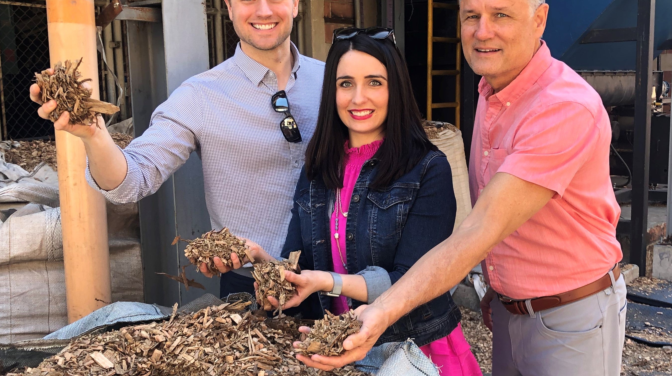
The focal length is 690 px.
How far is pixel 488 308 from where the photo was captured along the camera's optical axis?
2.59 metres

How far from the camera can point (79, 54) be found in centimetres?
268

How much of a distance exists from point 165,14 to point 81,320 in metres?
1.39

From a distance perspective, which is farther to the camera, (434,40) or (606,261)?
(434,40)

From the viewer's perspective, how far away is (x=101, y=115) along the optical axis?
7.01 ft

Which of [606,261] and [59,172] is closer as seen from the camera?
[606,261]

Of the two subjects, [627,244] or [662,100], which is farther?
[662,100]

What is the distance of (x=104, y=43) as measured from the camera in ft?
19.8

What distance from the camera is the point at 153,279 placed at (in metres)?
3.43

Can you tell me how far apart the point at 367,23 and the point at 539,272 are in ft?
19.3

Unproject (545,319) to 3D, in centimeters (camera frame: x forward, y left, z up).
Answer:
(221, -68, -43)

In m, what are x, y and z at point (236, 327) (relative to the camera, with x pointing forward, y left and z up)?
(2.00, 0.29, -0.40)

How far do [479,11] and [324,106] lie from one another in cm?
57

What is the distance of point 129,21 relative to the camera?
3.17 metres

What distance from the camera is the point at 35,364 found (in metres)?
2.19

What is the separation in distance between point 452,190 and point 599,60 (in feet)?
16.9

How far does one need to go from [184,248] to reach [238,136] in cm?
60

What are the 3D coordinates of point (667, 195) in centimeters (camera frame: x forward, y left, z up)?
(647, -315, -7)

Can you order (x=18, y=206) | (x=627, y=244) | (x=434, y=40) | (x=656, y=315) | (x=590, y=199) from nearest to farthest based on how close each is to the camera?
1. (x=590, y=199)
2. (x=18, y=206)
3. (x=656, y=315)
4. (x=627, y=244)
5. (x=434, y=40)

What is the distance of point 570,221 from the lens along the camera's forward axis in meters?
2.13

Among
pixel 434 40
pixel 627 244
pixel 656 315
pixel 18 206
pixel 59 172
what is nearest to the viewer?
pixel 59 172

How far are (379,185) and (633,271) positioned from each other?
15.7ft

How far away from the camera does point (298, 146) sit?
2.61 metres
